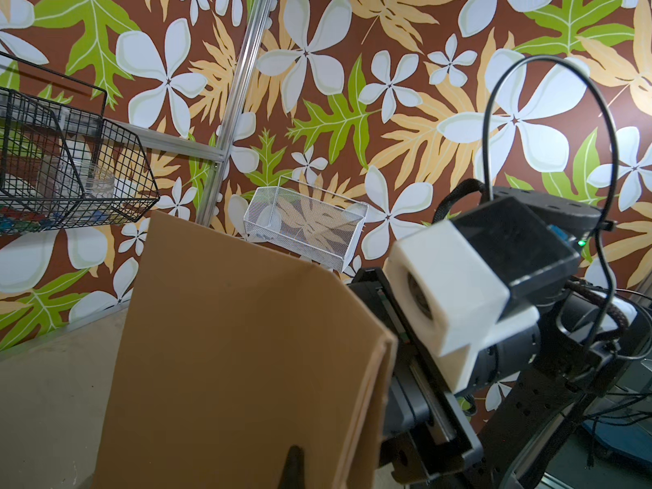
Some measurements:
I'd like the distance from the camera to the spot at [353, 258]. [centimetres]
Approximately 71.5 cm

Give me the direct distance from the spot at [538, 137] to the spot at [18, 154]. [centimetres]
Approximately 88.6 cm

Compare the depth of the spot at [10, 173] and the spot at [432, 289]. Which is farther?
The spot at [10, 173]

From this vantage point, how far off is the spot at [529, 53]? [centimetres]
Approximately 56.5 cm

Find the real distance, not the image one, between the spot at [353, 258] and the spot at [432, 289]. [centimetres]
Approximately 62.9 cm

